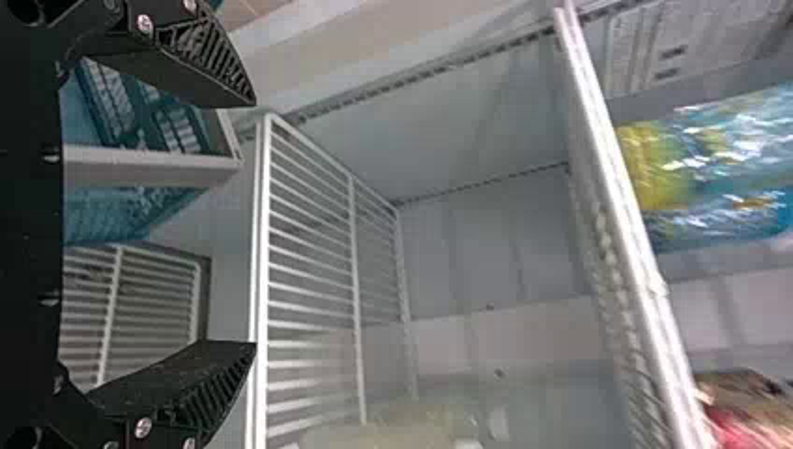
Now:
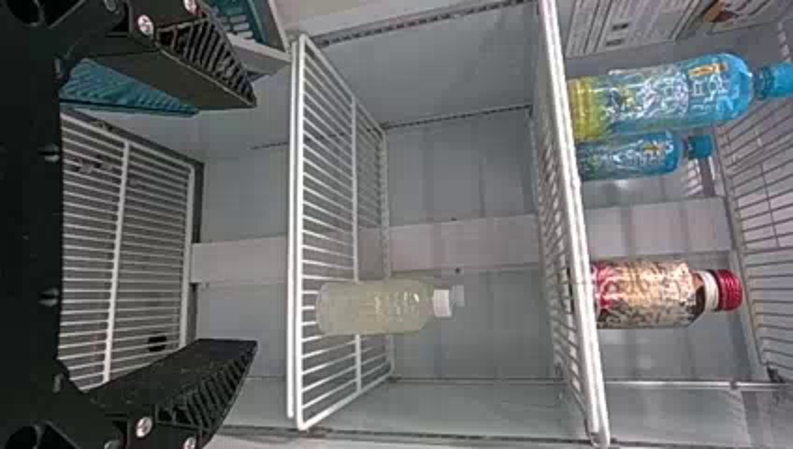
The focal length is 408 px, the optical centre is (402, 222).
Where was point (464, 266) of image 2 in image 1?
[508, 367]
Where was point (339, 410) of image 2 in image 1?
out of view
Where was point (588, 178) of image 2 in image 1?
[661, 250]
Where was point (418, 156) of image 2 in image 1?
[438, 233]
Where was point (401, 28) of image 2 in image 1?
[387, 92]
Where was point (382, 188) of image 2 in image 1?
[399, 274]
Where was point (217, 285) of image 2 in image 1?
hidden
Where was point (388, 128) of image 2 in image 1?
[400, 204]
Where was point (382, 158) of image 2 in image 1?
[397, 239]
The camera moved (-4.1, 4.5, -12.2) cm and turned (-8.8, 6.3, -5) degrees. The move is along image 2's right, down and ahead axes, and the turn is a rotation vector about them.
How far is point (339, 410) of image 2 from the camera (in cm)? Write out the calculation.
In image 1: out of view, so can't triangulate
Depth by eye ≈ 51.8 cm
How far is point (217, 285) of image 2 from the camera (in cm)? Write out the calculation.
In image 1: hidden, so can't triangulate
Depth by eye ≈ 87.6 cm
